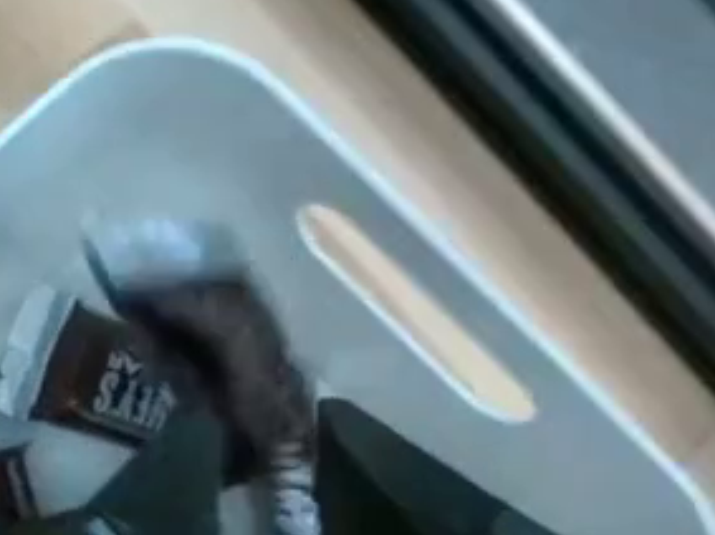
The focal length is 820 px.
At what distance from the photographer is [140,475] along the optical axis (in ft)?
0.26

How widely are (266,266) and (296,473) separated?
0.05 m

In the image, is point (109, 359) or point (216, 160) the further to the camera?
point (109, 359)

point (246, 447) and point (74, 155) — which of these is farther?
point (246, 447)

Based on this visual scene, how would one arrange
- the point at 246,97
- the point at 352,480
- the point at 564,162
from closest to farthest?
the point at 352,480 → the point at 246,97 → the point at 564,162

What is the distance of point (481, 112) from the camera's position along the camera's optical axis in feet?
0.79

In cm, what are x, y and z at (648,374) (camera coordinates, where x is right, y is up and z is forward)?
(7.8, -3.0, 24.2)

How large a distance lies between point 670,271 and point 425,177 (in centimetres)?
6.7

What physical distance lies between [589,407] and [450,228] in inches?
3.69

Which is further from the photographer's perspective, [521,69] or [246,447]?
[521,69]

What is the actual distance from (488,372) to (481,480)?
25 millimetres

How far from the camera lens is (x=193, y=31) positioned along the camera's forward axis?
0.730 feet

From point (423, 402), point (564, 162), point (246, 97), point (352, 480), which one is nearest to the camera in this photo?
point (352, 480)

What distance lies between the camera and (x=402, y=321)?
17.3 centimetres

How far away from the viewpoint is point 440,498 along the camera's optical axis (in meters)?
0.08

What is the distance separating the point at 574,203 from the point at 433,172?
0.126ft

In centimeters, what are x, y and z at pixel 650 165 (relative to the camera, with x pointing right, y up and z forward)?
(7.7, 2.7, 24.0)

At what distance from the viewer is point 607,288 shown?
0.797 feet

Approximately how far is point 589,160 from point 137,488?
183 mm

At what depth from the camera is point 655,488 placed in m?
0.14

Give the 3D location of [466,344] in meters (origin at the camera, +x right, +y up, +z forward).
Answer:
(0.021, -0.015, 0.168)

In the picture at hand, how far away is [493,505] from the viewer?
78 millimetres

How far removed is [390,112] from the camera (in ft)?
0.78
